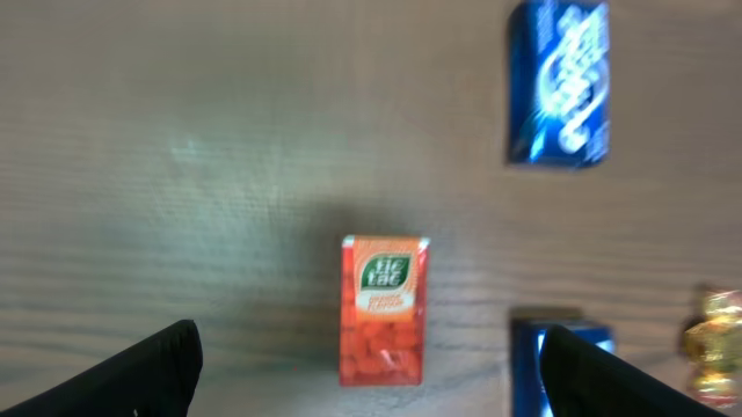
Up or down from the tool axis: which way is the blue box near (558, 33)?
Up.
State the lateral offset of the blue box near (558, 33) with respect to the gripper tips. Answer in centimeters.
8.5 centimeters to the right.
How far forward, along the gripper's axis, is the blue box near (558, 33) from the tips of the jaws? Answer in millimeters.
Approx. 132 millimeters.
